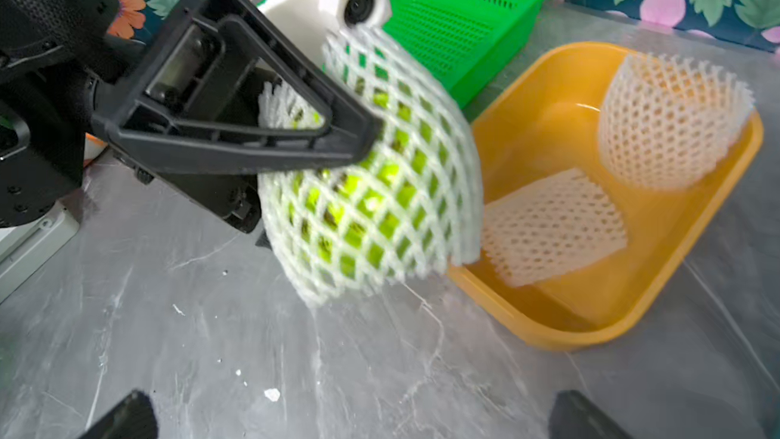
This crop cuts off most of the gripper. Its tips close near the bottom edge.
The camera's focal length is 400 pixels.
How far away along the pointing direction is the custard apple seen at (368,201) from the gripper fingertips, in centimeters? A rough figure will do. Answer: 5
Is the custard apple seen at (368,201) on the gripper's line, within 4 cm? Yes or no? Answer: yes
